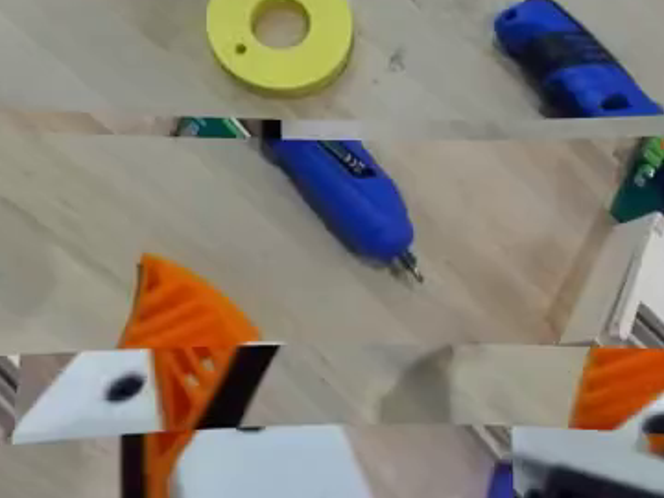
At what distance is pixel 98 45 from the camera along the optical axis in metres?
0.425

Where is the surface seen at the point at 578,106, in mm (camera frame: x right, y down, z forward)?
(154, -90, 409)

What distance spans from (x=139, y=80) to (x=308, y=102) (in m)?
0.103

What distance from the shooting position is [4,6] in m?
0.425

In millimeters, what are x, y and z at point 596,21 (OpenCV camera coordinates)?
(186, -161, 455)

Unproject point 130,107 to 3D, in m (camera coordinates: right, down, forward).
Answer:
(-0.120, -0.085, 0.417)

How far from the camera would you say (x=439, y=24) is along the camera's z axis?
0.445 m

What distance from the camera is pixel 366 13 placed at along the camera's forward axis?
44.2cm

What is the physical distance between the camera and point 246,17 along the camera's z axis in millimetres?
419

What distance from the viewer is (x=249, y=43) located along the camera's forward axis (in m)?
0.416

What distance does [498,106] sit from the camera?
0.436 meters

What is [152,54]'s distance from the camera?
1.398 ft

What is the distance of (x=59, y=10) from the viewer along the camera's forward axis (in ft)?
1.402
